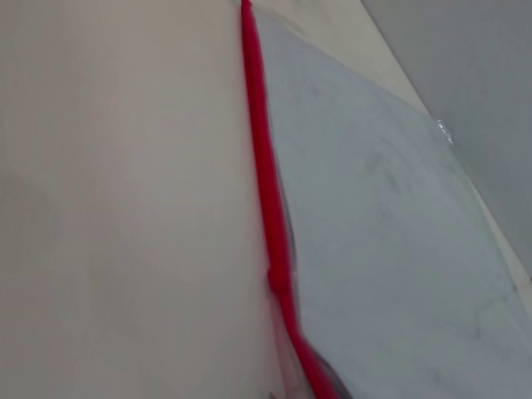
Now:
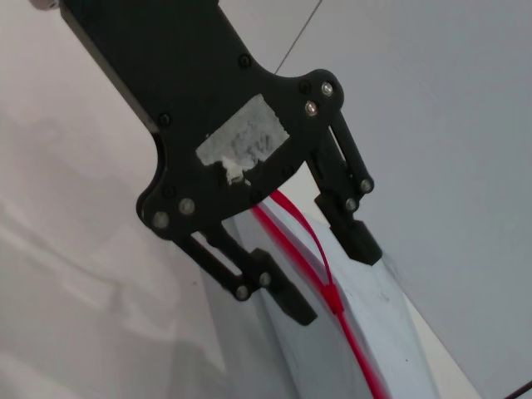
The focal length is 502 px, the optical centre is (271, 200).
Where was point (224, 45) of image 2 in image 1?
out of view
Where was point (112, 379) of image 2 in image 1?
[212, 148]
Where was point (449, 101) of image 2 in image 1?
out of view
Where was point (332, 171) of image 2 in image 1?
out of view
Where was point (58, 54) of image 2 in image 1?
out of view
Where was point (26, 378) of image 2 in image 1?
[140, 123]
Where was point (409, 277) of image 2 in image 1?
[470, 152]
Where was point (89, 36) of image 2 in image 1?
out of view
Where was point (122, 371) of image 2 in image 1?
[220, 145]
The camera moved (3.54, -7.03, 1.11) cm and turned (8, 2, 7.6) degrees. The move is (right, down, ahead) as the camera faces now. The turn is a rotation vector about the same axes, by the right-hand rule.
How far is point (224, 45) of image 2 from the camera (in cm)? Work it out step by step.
Same point in image 1: out of view, so can't triangulate
Depth ≈ 13.8 cm
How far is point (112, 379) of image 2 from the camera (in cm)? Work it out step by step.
Same point in image 1: (212, 148)
Lens distortion: small
With the camera's turn undone = (212, 148) rotated by (-8, -2, -7.6) degrees = (193, 227)
Shift in y = 227 − 379 = -152 px
Pixels from centre = 227 − 200 = 27 px
Depth = (focal length × move down − pixels from centre × move ahead) / shift = (502 × (-7.03) − 27 × 1.11) / (-152) = (-3529.06 − 29.97) / (-152) = -3559.03 / (-152) = 23.4 cm
